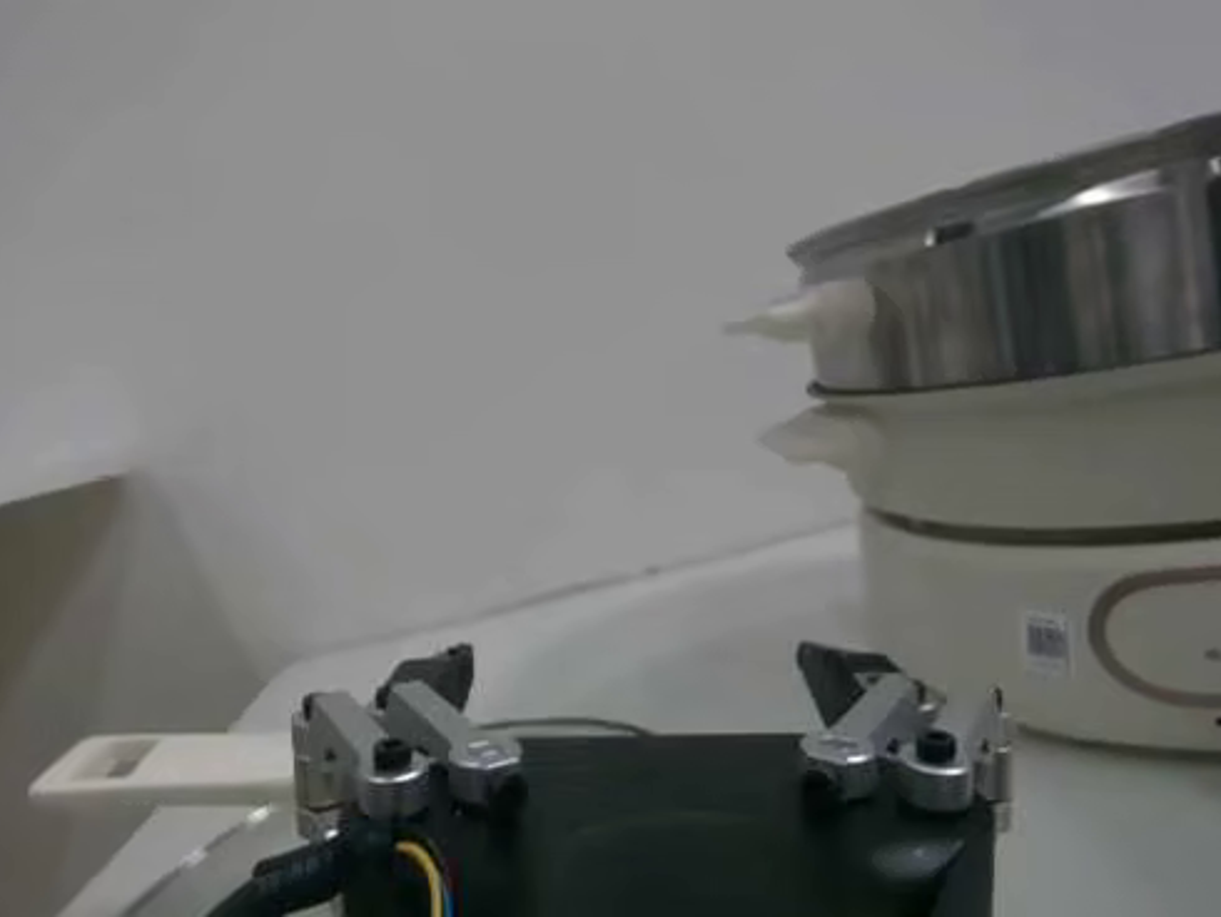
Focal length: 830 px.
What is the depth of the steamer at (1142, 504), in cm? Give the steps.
Actual size ≈ 21.2 cm
Endpoints: (1047, 162), (1211, 750)
Size in pixels = √((1211 - 1047)² + (750 - 162)²) = 610 px
Depth = focal length · actual size / size in pixels = 830 · 21.2 / 610 = 28.8 cm
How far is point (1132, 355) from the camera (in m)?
0.271
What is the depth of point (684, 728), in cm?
43.8
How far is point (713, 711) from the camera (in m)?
0.449
